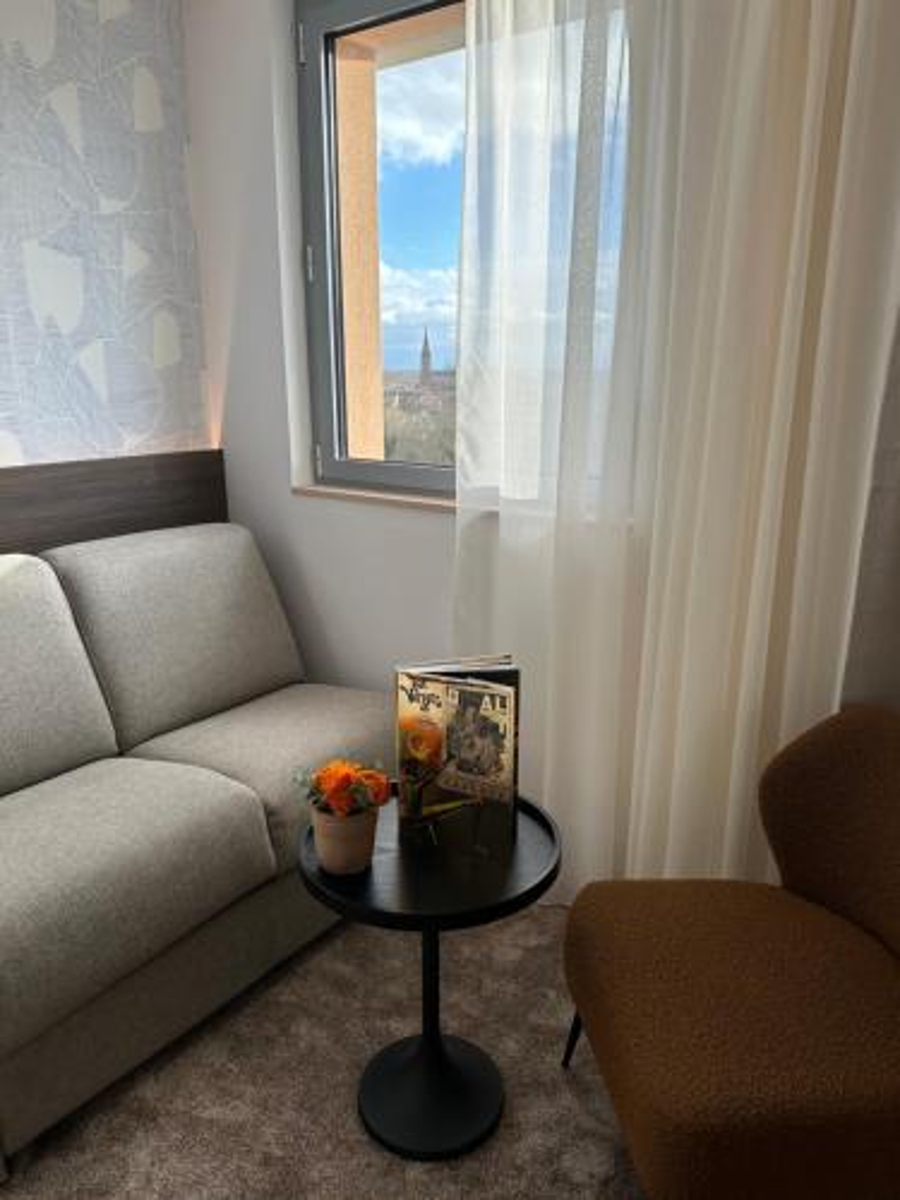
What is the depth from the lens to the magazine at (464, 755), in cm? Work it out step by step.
Edge pixels: (462, 661), (462, 851)
Real span across the view: about 33.1 cm
Span in pixels = 851 - 661 = 190 px
Focal length: about 860 px
Distance = focal length * real span / span in pixels = 860 * 33.1 / 190 = 149.8 cm
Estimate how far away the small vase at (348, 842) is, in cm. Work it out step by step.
Edge pixels: (344, 815), (344, 876)
Real span across the view: about 10.0 cm
Span in pixels = 876 - 815 = 61 px
Distance = focal length * real span / span in pixels = 860 * 10.0 / 61 = 141.0 cm
